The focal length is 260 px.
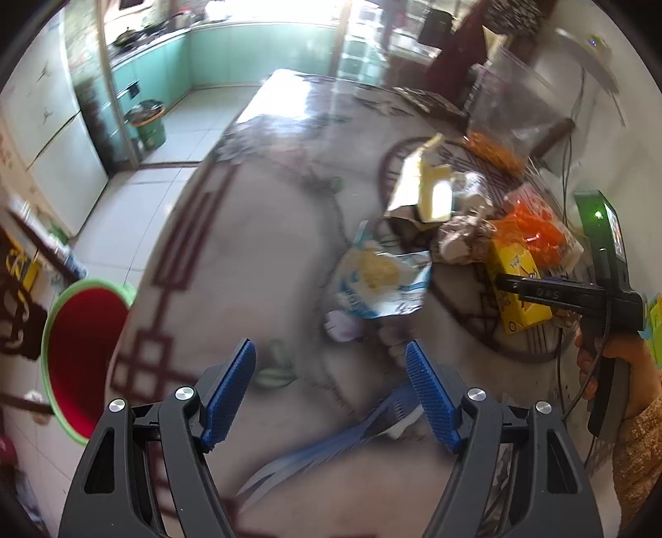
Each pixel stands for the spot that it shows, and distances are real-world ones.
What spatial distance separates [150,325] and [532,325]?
1.245 feet

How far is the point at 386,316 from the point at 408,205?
0.401 feet

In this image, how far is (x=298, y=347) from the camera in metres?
0.199

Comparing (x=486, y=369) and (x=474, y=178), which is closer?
(x=486, y=369)

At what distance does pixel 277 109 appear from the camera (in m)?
0.369

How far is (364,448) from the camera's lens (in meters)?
0.169

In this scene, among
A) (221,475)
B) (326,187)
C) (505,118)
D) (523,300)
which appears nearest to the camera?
(221,475)

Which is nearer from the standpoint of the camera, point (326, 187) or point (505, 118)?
point (326, 187)

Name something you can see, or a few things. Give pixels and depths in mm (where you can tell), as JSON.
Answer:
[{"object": "red bucket", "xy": [83, 356]}, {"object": "white fridge", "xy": [46, 124]}, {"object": "table", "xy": [257, 257], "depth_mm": 231}, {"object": "floor", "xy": [124, 207], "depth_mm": 1077}, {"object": "green bin", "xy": [149, 128], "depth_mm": 1177}]

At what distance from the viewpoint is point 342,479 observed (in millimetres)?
154

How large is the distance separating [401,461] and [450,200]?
0.884 ft

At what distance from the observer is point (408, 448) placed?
6.77 inches

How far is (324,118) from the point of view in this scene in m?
0.372

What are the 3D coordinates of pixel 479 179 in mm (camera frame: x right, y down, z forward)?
(208, -139, 295)

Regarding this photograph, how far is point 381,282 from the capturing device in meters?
0.228

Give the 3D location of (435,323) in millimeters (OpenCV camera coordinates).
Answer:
(100, 44, 229)

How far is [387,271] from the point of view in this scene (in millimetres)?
229

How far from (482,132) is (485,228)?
35.2 cm
